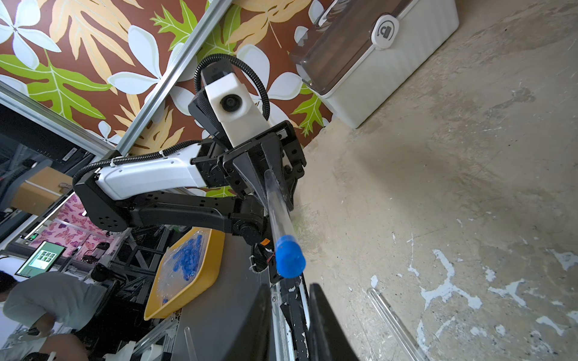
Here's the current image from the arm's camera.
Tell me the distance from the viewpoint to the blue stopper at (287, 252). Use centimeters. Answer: about 11.0 cm
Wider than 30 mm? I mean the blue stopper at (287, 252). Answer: no
